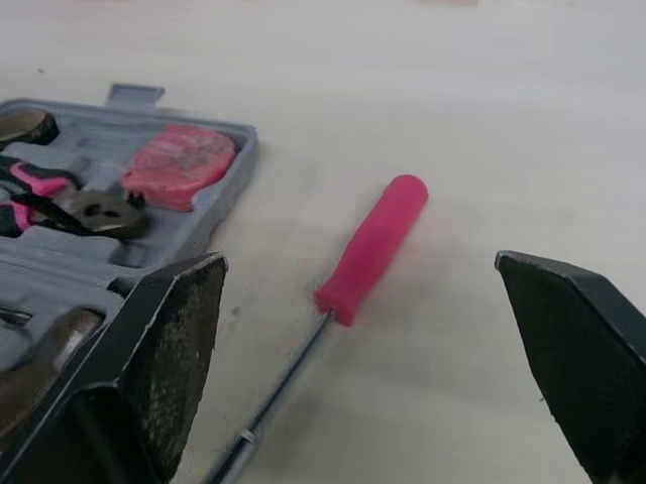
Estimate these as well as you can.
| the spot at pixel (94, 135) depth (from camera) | 25.8 centimeters |
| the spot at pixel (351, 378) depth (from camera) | 15.4 centimeters |
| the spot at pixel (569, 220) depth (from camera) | 20.4 centimeters |
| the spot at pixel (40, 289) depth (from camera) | 16.2 centimeters |
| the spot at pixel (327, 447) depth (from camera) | 13.7 centimeters |
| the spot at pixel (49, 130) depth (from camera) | 25.8 centimeters |
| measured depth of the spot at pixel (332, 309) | 16.7 centimeters |
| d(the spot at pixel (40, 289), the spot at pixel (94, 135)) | 13.7 centimeters |
